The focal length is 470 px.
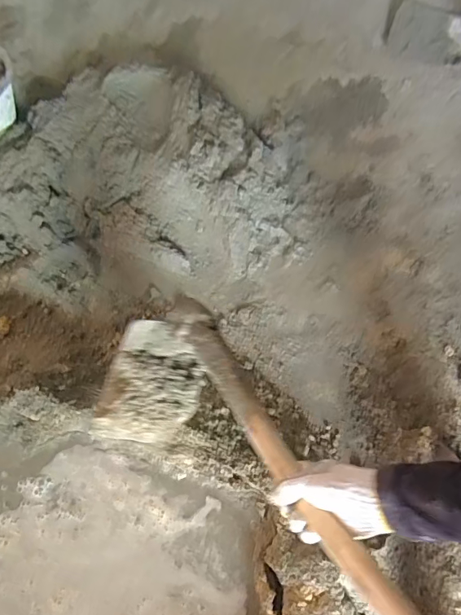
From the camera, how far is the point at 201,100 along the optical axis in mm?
1328

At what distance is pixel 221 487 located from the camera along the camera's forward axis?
2.753ft

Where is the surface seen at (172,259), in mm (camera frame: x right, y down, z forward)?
(-143, -98, 1182)

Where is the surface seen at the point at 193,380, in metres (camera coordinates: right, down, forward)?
(-0.065, 0.132, 0.794)

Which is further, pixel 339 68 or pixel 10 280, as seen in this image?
pixel 339 68

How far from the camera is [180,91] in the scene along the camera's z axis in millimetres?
1320

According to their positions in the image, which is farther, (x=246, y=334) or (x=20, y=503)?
(x=246, y=334)

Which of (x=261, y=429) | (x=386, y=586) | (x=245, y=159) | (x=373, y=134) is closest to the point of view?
(x=386, y=586)

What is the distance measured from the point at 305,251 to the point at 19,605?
1.003 m

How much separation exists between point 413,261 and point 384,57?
0.611 meters

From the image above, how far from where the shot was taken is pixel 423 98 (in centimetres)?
145.3

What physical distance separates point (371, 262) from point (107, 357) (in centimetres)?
67.8

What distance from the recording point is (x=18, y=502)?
826 millimetres

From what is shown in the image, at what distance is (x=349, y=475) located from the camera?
1.535 feet

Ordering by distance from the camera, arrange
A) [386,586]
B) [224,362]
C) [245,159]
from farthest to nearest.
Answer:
[245,159] > [224,362] > [386,586]

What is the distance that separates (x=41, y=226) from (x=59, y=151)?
0.192 metres

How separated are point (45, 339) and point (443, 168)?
3.613 ft

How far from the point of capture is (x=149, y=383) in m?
0.732

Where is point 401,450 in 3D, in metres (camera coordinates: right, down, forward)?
(0.361, 0.309, 0.962)

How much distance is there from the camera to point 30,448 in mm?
868

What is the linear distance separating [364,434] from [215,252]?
563mm

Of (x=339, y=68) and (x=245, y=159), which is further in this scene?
(x=339, y=68)

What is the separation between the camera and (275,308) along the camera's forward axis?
116.2 centimetres
